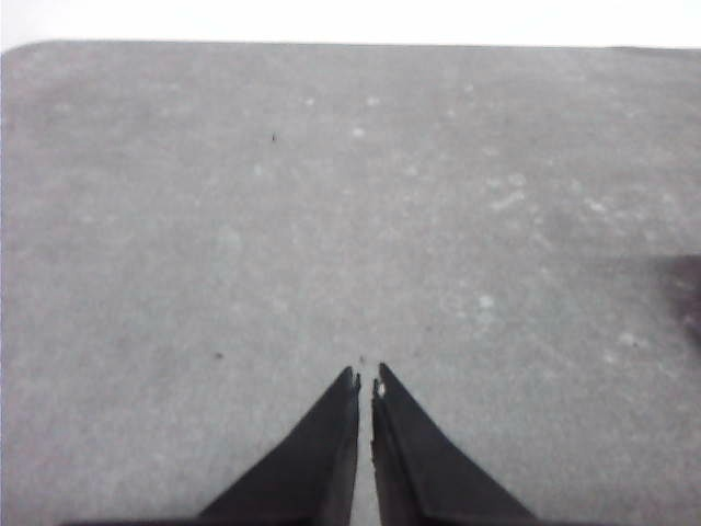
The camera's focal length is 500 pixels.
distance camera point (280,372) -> 25.0 cm
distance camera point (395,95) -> 54.3 cm
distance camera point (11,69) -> 56.8 cm
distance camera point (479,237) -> 34.6 cm
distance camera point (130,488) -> 20.3 cm
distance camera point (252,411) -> 23.3 cm
